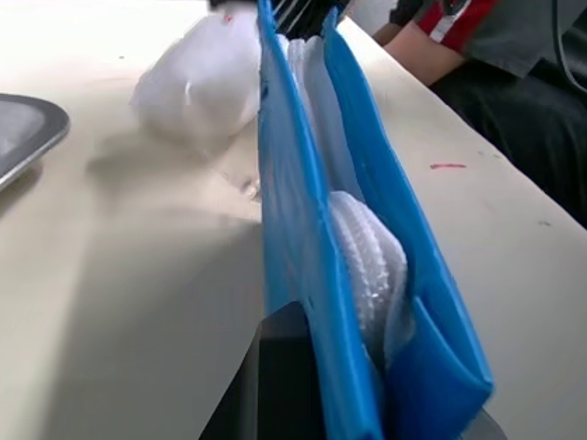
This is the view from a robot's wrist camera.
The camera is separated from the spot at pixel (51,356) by one hundred fifty-two millimetres.
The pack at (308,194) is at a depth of eighty-nine millimetres.
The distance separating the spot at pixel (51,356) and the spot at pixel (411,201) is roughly one hundred eighteen millimetres.
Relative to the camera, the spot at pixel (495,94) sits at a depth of eight hundred thirty-three millimetres.
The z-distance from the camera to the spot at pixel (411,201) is eighty-four millimetres.
